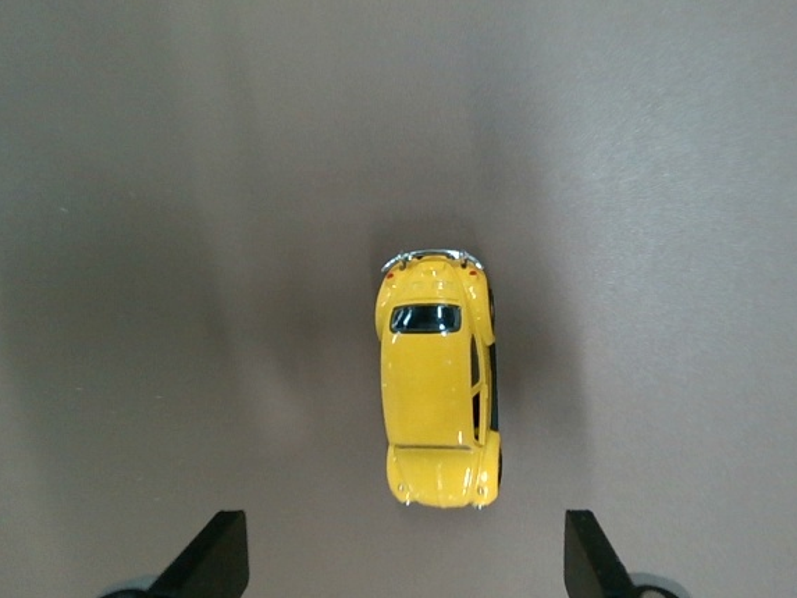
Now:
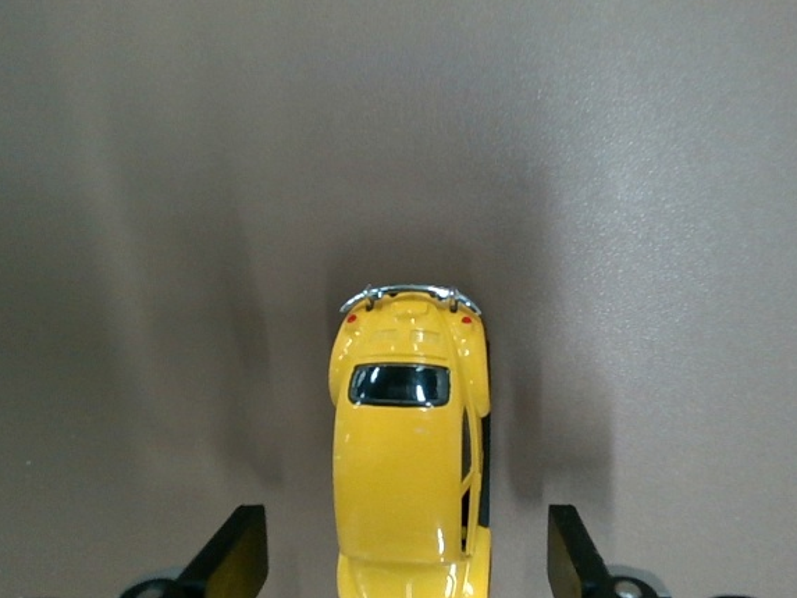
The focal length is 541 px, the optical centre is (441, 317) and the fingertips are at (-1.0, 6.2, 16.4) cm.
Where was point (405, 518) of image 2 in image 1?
[434, 417]
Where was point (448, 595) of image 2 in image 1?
[468, 478]
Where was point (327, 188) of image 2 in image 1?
[368, 182]
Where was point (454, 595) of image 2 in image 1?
[472, 477]
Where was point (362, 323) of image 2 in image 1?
[397, 279]
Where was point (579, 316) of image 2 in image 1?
[558, 268]
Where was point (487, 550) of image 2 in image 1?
[497, 447]
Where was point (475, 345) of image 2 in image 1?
[479, 290]
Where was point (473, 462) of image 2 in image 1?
[481, 374]
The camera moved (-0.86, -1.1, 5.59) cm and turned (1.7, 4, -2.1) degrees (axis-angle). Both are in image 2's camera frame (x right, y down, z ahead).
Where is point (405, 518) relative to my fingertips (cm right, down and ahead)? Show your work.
Same point in image 1: (434, 417)
Lens distortion: small
Corrected for the turn = (434, 417) rotated by (-1.7, -4, 2.1) degrees = (392, 433)
Disparity in y = 433 - 518 = -85 px
Pixels from centre = 433 - 317 = 116 px
Depth = (focal length · move down - pixels from centre · move ahead) / disparity = (541 · (-1.1) - 116 · 5.59) / (-85) = (-595.1 - 648.44) / (-85) = -1243.54 / (-85) = 14.6 cm
Right of the camera = (x - centre x) · depth / focal length = (405 - 441) · 14.6 / 541 = -1.0 cm
Down from the camera = (y - centre y) · depth / focal length = (518 - 317) · 14.6 / 541 = 5.4 cm
From the fingertips = (right, down, depth) - fingertips = (-1.0, 5.4, 14.6) - (-1.0, 6.2, 16.4) = (0.0, -0.8, -1.8) cm
Between the fingers? yes
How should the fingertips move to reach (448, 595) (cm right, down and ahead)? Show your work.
Same point in image 1: (468, 478)
Lens distortion: small
Corrected for the turn = (468, 478) rotated by (-1.7, -4, 2.1) degrees = (424, 496)
Disparity in y = 496 - 595 = -99 px
Pixels from centre = 496 - 317 = 179 px
Depth = (focal length · move down - pixels from centre · move ahead) / disparity = (541 · (-1.1) - 179 · 5.59) / (-99) = (-595.1 - 1000.61) / (-99) = -1595.71 / (-99) = 16.1 cm
Right of the camera = (x - centre x) · depth / focal length = (448 - 441) · 16.1 / 541 = 0.2 cm
Down from the camera = (y - centre y) · depth / focal length = (595 - 317) · 16.1 / 541 = 8.3 cm
From the fingertips = (right, down, depth) - fingertips = (0.2, 8.3, 16.1) - (-1.0, 6.2, 16.4) = (1.2, 2.1, -0.3) cm
Between the fingers? no
